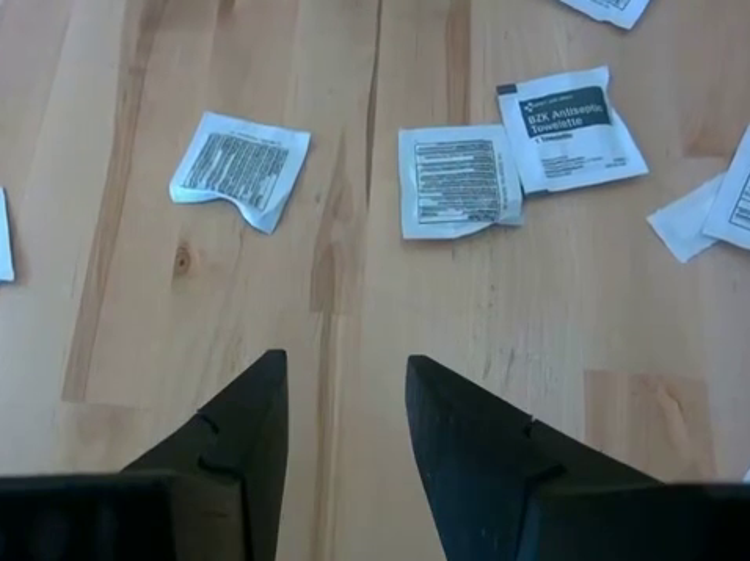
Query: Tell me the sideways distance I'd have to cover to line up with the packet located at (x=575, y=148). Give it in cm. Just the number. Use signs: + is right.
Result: 10.5
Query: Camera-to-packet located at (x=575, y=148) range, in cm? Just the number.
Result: 21.8
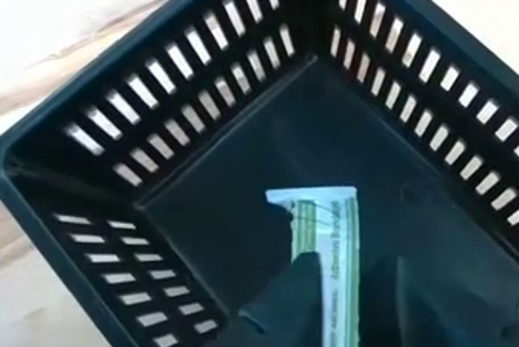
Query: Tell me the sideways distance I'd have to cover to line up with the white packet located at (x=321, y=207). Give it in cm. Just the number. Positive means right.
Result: -1.0
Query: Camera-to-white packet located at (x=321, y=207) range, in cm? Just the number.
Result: 16.4
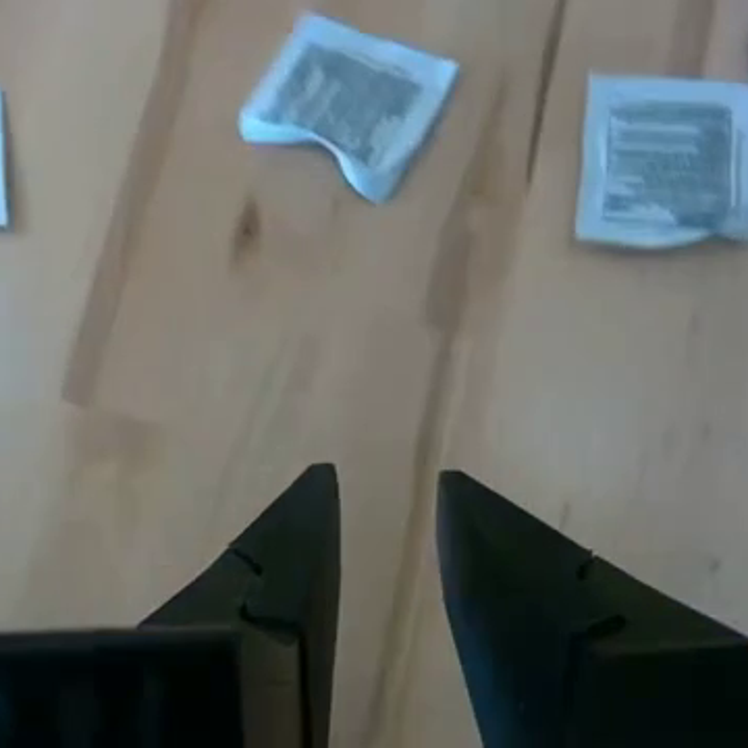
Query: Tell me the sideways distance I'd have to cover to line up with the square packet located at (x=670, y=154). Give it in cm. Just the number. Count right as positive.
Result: 8.9
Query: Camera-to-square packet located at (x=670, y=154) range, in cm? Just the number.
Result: 19.7
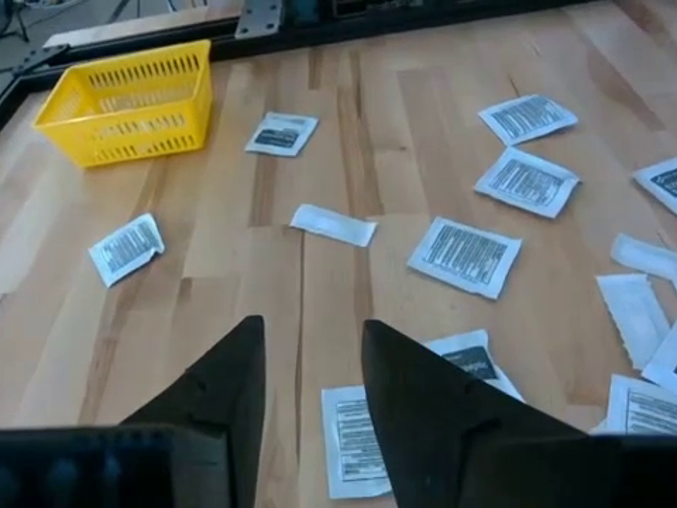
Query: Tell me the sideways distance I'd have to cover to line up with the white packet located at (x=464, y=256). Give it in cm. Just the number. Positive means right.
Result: 10.8
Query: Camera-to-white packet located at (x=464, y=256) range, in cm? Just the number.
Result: 28.8
